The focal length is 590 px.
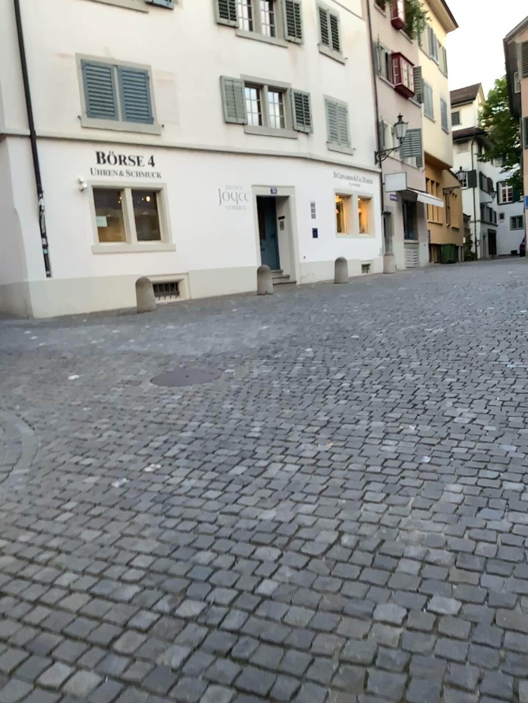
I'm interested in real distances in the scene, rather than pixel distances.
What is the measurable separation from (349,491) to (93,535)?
4.33 ft

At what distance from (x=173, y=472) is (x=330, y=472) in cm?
97

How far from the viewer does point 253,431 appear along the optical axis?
4.27 m

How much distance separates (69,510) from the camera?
10.5 feet

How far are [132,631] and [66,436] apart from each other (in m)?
2.65

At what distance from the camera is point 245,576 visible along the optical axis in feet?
7.93

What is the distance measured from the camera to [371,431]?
3.99 metres

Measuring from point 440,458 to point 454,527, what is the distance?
0.81 metres

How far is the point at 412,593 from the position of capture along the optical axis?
2191 mm

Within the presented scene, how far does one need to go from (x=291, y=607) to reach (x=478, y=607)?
668 mm

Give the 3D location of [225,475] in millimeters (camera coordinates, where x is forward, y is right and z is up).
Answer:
(3498, -222, -784)

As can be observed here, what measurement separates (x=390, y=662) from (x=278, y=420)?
2665 millimetres

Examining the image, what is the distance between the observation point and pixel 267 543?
8.71 feet

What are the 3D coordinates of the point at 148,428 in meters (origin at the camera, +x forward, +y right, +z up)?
(4.58, -0.89, -0.66)

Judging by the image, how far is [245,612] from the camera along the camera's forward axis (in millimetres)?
2191

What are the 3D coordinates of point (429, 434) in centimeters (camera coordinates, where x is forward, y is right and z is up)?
(382, 108, -59)

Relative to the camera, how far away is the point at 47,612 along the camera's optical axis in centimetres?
233

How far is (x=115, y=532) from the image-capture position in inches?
114
